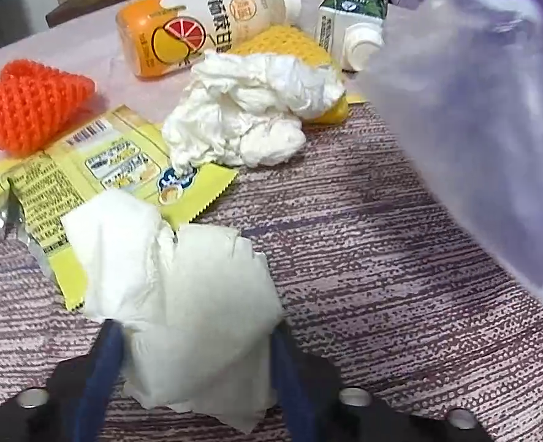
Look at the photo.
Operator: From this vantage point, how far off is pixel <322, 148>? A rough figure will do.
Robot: about 0.20 metres
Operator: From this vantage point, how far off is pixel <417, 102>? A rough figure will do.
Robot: about 0.08 metres
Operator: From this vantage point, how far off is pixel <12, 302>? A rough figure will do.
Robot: about 0.13 metres
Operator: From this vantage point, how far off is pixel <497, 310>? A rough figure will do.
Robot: about 0.13 metres
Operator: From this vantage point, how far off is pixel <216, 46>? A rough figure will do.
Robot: about 0.24 metres
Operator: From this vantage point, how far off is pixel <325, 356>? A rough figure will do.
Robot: about 0.12 metres
